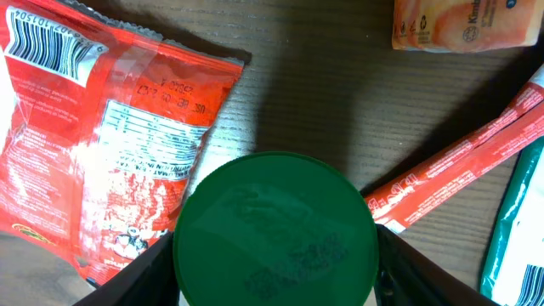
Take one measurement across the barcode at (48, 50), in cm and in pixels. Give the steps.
True size: about 2.1 cm
Edge pixels: (41, 68), (59, 24)
Apparent size = sqrt((59 - 41)^2 + (68 - 24)^2) = 48 px
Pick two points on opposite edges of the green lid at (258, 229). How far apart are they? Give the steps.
True size: about 5.2 cm
Edge pixels: (176, 229), (375, 229)
Apparent size = 375 - 176 = 199 px
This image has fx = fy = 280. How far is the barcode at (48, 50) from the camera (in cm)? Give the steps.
Distance = focal length * true size / apparent size = 280 * 2.1 / 48 = 12.2 cm
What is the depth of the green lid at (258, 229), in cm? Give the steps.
Distance = focal length * true size / apparent size = 280 * 5.2 / 199 = 7.3 cm
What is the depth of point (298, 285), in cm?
6.8
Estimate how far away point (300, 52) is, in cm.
13.4
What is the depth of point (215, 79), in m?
0.12
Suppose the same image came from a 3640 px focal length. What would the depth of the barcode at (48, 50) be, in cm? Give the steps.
Distance = focal length * true size / apparent size = 3640 * 2.1 / 48 = 159.2 cm
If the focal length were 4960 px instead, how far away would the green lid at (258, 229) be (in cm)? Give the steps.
Distance = focal length * true size / apparent size = 4960 * 5.2 / 199 = 129.6 cm
